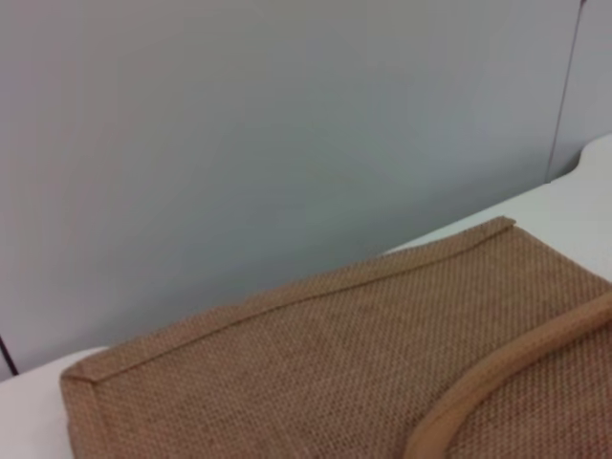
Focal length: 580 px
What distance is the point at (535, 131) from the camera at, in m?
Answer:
0.398 m
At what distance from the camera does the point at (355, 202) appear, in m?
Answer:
0.345 m
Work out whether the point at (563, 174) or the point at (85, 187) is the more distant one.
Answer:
The point at (563, 174)
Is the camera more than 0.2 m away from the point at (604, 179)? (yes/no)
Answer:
Yes
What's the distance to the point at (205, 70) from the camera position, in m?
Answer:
0.263 m
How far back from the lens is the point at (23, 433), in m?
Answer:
0.244 m
